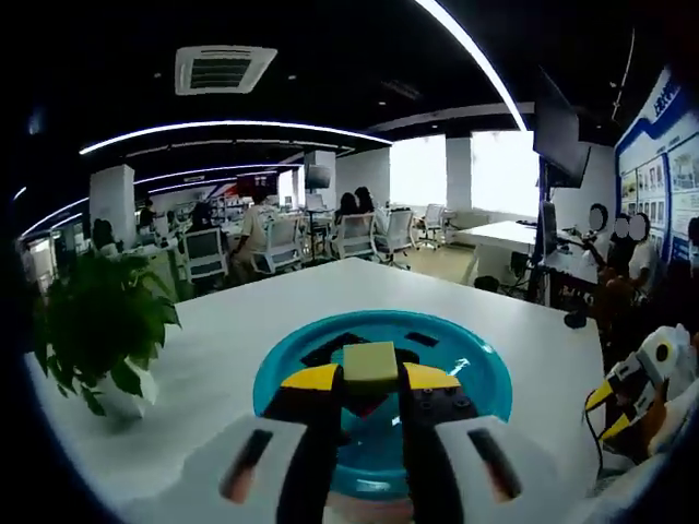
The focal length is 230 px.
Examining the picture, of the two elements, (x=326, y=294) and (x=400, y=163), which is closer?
(x=326, y=294)

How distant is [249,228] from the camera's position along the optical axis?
2.454 meters

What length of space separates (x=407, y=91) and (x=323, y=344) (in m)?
4.017

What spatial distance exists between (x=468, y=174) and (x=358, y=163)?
9.760ft

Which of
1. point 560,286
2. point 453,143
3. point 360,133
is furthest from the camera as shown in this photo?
point 360,133

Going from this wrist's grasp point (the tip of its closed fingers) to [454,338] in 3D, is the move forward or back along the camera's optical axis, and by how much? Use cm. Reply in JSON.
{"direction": "forward", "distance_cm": 7.5}

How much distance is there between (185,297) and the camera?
87.95 inches

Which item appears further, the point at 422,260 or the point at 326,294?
the point at 422,260

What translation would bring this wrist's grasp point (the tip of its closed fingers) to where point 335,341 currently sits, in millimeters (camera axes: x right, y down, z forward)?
(-25, 23, 90)

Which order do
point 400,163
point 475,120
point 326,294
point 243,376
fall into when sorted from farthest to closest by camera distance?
point 400,163 > point 475,120 > point 326,294 > point 243,376

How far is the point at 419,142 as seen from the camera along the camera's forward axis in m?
4.804

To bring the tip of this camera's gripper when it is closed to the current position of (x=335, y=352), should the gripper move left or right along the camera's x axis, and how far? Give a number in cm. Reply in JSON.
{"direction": "left", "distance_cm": 2.4}

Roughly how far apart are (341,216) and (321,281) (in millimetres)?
1721

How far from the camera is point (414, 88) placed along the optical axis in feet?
9.167

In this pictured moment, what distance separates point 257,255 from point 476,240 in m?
2.348

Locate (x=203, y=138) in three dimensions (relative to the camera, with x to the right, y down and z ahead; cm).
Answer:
(-349.2, -277.2, 350.0)

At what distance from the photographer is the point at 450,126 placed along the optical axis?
13.648ft

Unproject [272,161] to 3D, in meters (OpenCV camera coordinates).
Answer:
(-2.687, -3.058, 5.840)

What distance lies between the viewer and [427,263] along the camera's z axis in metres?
3.627

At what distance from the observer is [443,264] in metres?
3.553

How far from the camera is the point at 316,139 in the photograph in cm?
498.3

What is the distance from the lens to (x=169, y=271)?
2041 millimetres

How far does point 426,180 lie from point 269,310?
198.94 inches

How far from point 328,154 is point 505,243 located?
16.682 ft

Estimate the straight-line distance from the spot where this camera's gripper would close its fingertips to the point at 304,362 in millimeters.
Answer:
84

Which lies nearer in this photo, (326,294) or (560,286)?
(326,294)

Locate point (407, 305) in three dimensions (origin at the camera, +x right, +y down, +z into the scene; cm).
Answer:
(13.5, 12.3, 70.3)
